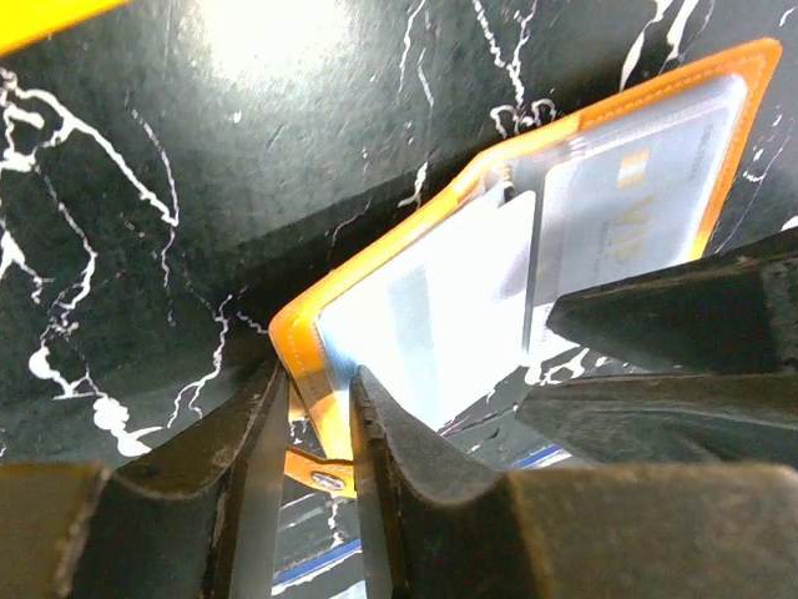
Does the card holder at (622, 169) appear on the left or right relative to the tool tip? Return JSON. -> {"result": "right"}
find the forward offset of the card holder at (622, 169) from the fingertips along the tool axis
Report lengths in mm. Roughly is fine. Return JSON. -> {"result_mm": 44}
